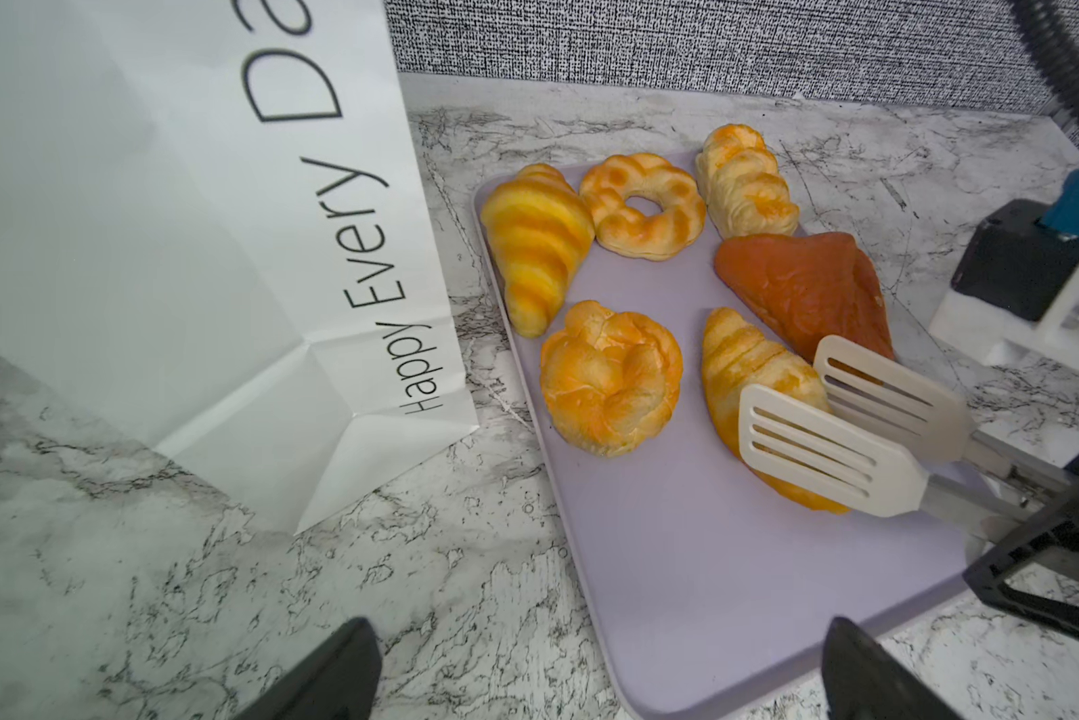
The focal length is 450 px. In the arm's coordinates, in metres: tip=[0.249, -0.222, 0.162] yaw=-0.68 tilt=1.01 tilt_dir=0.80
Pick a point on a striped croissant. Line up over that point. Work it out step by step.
Striped croissant: at (535, 249)
Where the gripper would land: (548, 662)
Gap right in the image ≈ -0.021 m
Gap up in the image ≈ 0.225 m
Image right, in the arm's axes = (cos(yaw), sin(yaw)) = (cos(-0.68), sin(-0.68)) = (0.778, -0.629)
Image up, in the arm's axes = (-sin(yaw), cos(yaw)) = (0.629, 0.778)
Move = gap right * image right + gap up * image up = -0.021 * (0.778, -0.629) + 0.225 * (0.629, 0.778) = (0.125, 0.188) m
Target = tip + move = (0.249, -0.222) + (0.125, 0.188) = (0.374, -0.034) m
Length of the move = sqrt(0.125^2 + 0.188^2) = 0.226 m
Lined up before the move (within 0.02 m)? 0.226 >= 0.02, so no
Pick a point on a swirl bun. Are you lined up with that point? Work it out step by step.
Swirl bun: at (609, 379)
Where the gripper would land: (548, 662)
Gap right in the image ≈ 0.026 m
Gap up in the image ≈ 0.127 m
Image right, in the arm's axes = (cos(yaw), sin(yaw)) = (cos(-0.68), sin(-0.68)) = (0.778, -0.629)
Image up, in the arm's axes = (-sin(yaw), cos(yaw)) = (0.629, 0.778)
Move = gap right * image right + gap up * image up = 0.026 * (0.778, -0.629) + 0.127 * (0.629, 0.778) = (0.100, 0.082) m
Target = tip + move = (0.249, -0.222) + (0.100, 0.082) = (0.349, -0.140) m
Length of the move = sqrt(0.100^2 + 0.082^2) = 0.129 m
Lined up (within 0.02 m)? 0.129 >= 0.02, so no
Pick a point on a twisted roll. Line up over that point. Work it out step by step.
Twisted roll: at (746, 181)
Where the gripper would land: (548, 662)
Gap right in the image ≈ 0.139 m
Gap up in the image ≈ 0.304 m
Image right, in the arm's axes = (cos(yaw), sin(yaw)) = (cos(-0.68), sin(-0.68)) = (0.778, -0.629)
Image up, in the arm's axes = (-sin(yaw), cos(yaw)) = (0.629, 0.778)
Move = gap right * image right + gap up * image up = 0.139 * (0.778, -0.629) + 0.304 * (0.629, 0.778) = (0.299, 0.149) m
Target = tip + move = (0.249, -0.222) + (0.299, 0.149) = (0.548, -0.073) m
Length of the move = sqrt(0.299^2 + 0.149^2) = 0.334 m
Lined up before the move (within 0.02 m)? 0.334 >= 0.02, so no
